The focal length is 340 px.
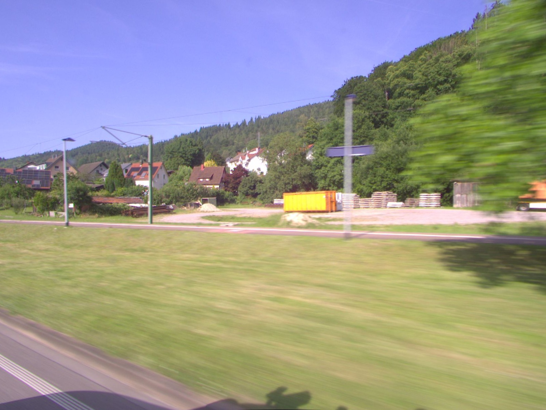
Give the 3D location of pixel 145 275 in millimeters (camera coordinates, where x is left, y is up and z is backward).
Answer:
(2876, -1527, -7588)

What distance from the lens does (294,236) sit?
12121mm

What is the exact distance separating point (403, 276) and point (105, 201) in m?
52.0

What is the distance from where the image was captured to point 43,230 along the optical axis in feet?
59.4

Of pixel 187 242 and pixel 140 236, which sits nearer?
pixel 187 242

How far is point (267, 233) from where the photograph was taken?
43.4ft

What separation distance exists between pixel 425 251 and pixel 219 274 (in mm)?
5790

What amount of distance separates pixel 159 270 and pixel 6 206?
81259 millimetres

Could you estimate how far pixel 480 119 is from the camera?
4.94 m

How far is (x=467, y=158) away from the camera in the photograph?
218 inches

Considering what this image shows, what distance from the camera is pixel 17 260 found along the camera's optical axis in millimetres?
10613

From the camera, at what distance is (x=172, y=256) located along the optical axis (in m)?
11.5

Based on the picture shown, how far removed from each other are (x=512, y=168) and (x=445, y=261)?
5.02m

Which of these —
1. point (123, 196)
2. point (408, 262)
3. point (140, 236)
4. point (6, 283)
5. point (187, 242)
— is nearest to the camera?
point (6, 283)

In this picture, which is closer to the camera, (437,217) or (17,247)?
(17,247)

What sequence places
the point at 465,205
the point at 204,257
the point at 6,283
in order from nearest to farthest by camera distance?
the point at 6,283 < the point at 204,257 < the point at 465,205

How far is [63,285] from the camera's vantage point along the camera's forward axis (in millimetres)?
6526

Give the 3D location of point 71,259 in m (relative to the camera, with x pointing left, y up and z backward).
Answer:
(6.28, -1.65, -10.55)

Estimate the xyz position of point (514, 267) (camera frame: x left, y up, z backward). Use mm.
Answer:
(-5941, -1471, -8100)

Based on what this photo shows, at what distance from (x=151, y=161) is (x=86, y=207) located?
87.6 feet

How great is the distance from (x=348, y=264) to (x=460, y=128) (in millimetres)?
4925

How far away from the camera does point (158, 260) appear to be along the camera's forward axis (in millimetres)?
10577
